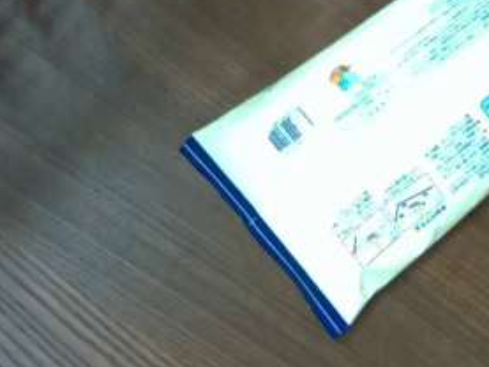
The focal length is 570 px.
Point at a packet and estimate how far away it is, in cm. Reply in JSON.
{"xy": [353, 159], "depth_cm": 32.4}
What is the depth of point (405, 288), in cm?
33.9
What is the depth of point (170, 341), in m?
0.315
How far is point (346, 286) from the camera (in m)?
0.318
